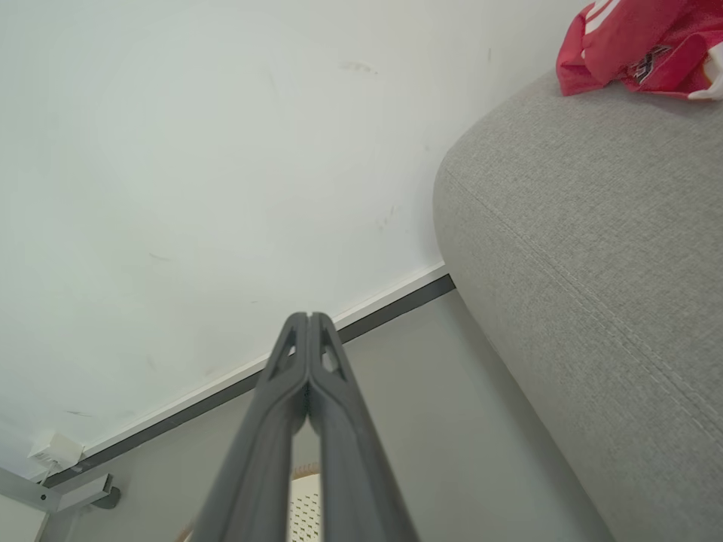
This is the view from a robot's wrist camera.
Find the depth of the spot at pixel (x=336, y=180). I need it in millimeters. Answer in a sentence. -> It's 592 millimeters away.
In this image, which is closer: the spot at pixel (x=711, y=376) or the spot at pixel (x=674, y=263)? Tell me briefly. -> The spot at pixel (x=711, y=376), by the look of it.
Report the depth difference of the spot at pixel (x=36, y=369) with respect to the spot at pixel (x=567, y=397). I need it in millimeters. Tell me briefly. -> 422 millimeters.
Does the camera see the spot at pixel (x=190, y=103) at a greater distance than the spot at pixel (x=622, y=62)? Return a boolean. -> true
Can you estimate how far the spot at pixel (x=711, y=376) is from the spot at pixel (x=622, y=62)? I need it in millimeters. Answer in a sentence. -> That's roughly 227 millimeters.
